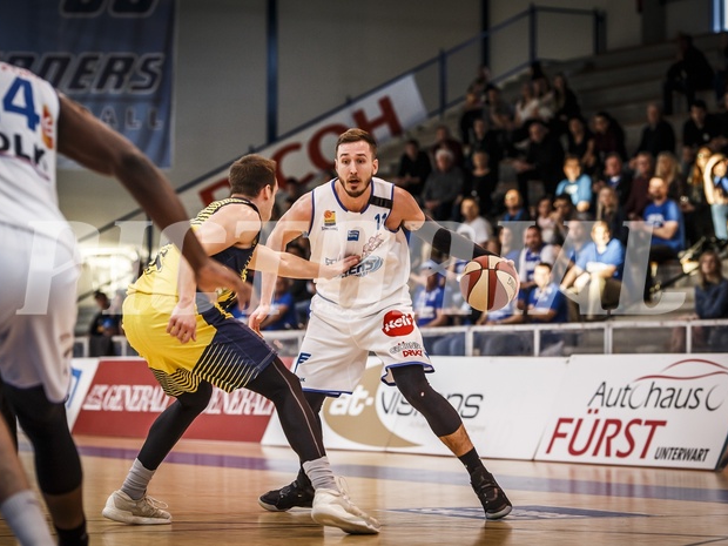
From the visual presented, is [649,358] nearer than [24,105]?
No

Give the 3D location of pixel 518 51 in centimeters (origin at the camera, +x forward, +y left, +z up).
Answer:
(2478, -323, 465)

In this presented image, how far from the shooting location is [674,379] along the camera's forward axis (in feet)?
35.2

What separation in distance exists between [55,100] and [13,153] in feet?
0.95

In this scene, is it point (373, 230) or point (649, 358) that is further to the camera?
point (649, 358)

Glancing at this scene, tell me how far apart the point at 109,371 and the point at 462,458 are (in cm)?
1007

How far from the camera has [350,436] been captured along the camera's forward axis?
1307cm

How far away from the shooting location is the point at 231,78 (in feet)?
82.8

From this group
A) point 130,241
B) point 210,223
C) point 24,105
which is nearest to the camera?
point 24,105

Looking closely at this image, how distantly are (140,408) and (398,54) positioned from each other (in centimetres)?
1297

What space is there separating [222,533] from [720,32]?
15.9 metres

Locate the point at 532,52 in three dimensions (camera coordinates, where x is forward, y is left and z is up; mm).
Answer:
(23074, -3287, 4306)

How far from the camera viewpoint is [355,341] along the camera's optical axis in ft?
23.7

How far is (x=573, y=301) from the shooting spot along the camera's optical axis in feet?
42.0

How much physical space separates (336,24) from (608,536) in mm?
21140

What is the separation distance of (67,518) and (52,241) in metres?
1.09

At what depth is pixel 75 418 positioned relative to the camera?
16344 millimetres

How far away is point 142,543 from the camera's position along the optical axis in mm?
5601

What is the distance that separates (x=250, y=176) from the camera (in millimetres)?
6566

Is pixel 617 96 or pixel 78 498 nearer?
pixel 78 498

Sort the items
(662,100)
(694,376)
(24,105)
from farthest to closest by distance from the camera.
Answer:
1. (662,100)
2. (694,376)
3. (24,105)

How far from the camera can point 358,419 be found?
1309cm

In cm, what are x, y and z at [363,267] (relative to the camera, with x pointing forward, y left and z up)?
(732, 0, 4)
